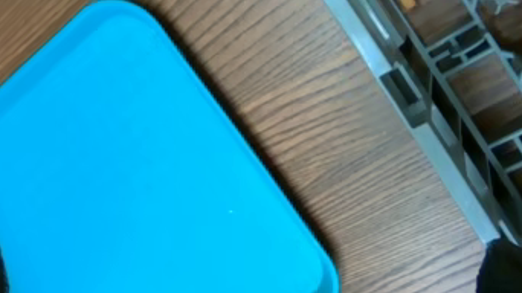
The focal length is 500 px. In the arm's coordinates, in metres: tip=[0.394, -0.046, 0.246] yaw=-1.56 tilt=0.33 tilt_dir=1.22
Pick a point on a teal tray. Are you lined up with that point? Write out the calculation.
Teal tray: at (99, 168)
Where the gripper would land: (361, 24)
Error right in the image: about -0.214 m
Error up in the image: about -0.142 m
Image right, in the arm's axes = (cos(yaw), sin(yaw)) = (cos(-1.56), sin(-1.56)) = (0.011, -1.000)
Image up, in the arm's axes = (-sin(yaw), cos(yaw)) = (1.000, 0.011)
Move = error right * image right + error up * image up = -0.214 * (0.011, -1.000) + (-0.142) * (1.000, 0.011) = (-0.144, 0.212) m
Goal = tip + move = (0.394, -0.046) + (-0.144, 0.212) = (0.250, 0.166) m
Length of the move = sqrt((-0.144)^2 + 0.212^2) = 0.256 m
Lined up (within 0.02 m)? 0.256 >= 0.02, so no
